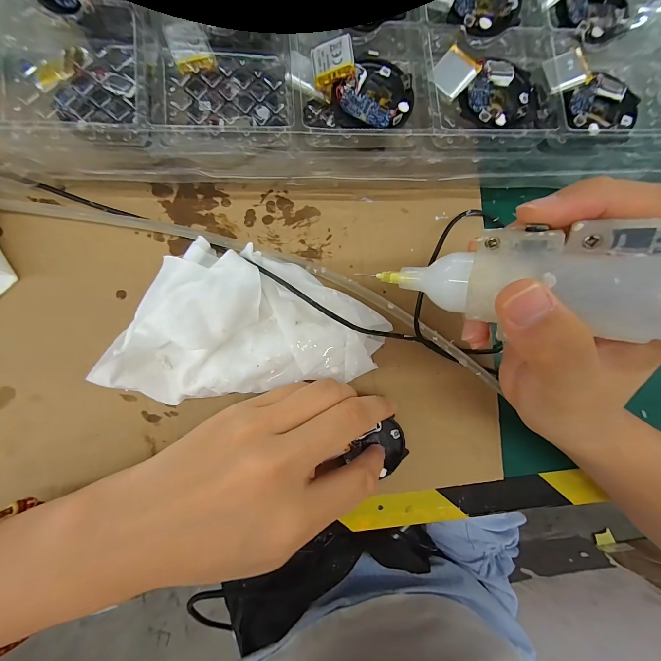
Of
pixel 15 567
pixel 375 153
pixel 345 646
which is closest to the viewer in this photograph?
pixel 15 567

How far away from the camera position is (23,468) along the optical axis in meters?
0.163

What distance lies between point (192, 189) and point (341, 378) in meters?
0.149

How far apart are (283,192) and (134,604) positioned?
121.6 centimetres

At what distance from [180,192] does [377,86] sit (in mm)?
129

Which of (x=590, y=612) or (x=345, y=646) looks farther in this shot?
(x=590, y=612)

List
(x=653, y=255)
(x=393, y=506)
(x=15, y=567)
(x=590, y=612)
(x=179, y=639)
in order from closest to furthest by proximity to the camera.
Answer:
(x=653, y=255)
(x=15, y=567)
(x=393, y=506)
(x=590, y=612)
(x=179, y=639)

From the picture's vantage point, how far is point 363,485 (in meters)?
0.135

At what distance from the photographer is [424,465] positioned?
18.9cm

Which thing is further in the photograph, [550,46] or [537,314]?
[550,46]

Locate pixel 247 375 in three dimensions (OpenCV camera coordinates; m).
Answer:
(-0.046, 0.025, 0.158)

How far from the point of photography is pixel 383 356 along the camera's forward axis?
0.620ft

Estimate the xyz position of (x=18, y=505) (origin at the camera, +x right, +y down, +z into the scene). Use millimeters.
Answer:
(-155, 87, 143)

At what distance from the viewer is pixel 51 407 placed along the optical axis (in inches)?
6.44

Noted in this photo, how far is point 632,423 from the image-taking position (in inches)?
5.69

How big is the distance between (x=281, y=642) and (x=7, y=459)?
0.918 ft

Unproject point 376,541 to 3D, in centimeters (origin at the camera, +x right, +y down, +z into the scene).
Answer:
(4.5, 20.8, 28.4)

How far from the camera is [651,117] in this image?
0.175 metres

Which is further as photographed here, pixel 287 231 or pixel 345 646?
pixel 345 646

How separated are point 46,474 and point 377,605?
11.00 inches

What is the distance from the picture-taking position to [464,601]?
0.285m

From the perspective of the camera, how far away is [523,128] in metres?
0.169

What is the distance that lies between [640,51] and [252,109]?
0.239 m
